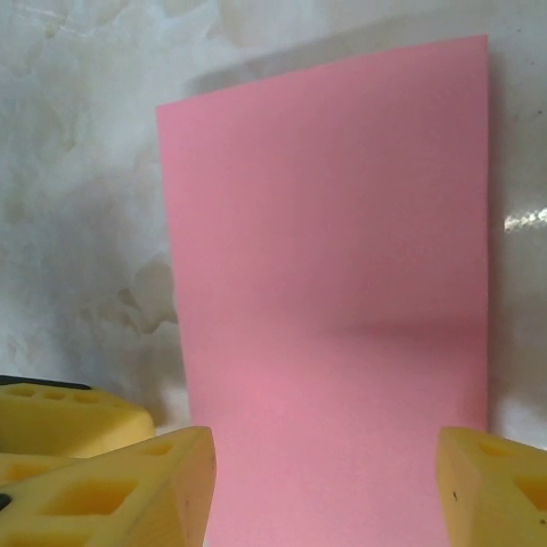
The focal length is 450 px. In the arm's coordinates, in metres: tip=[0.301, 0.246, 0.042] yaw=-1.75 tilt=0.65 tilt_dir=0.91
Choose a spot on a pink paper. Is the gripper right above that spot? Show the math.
Pink paper: at (325, 185)
Where the gripper would land: (385, 400)
Gap right in the image ≈ -0.017 m
Gap up in the image ≈ 0.055 m
Image right, in the arm's axes = (cos(yaw), sin(yaw)) = (cos(-1.75), sin(-1.75)) = (-0.178, -0.984)
Image up, in the arm's axes = (-sin(yaw), cos(yaw)) = (0.984, -0.178)
Move = gap right × image right + gap up × image up = -0.017 × (-0.178, -0.984) + 0.055 × (0.984, -0.178) = (0.057, 0.007) m
New position = tip + move = (0.301, 0.246) + (0.057, 0.007) = (0.358, 0.253) m
Length of the move = √(0.057² + 0.007²) = 0.057 m
Lined up (within 0.02 m)? 0.057 ≥ 0.02, so no
